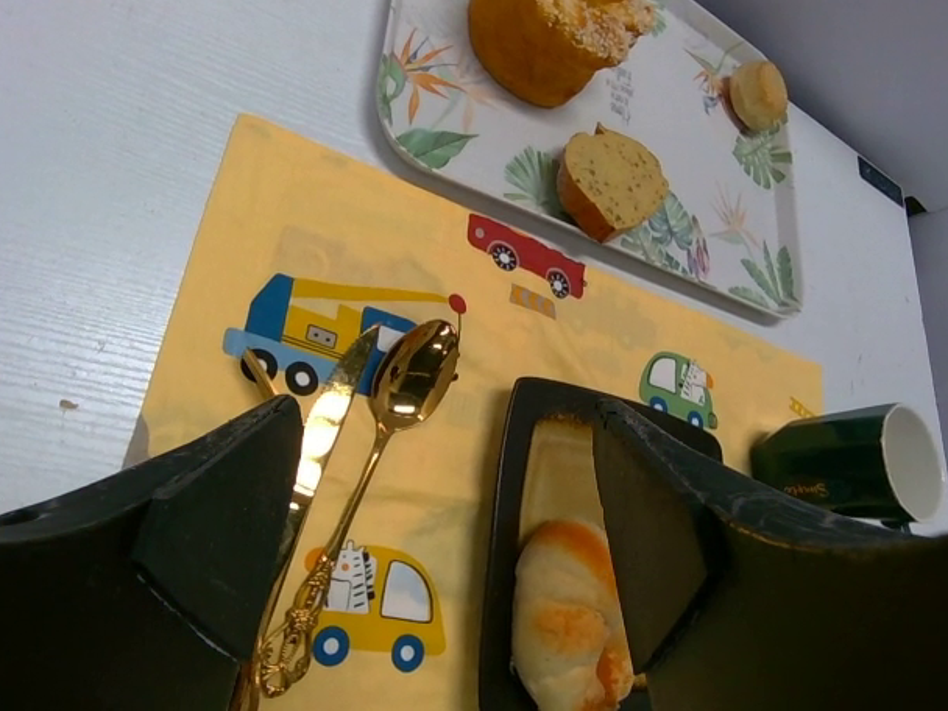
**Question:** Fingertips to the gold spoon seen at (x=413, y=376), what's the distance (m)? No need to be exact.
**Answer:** about 0.19 m

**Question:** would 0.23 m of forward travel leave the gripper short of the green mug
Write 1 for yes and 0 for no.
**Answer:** 0

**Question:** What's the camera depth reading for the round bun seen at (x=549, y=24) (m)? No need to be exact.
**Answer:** about 0.39 m

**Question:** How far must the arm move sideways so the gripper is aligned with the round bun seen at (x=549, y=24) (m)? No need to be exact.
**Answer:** 0.06 m to the right

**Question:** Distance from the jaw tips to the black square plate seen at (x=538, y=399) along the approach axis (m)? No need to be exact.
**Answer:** about 0.13 m

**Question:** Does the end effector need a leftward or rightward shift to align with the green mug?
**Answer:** right

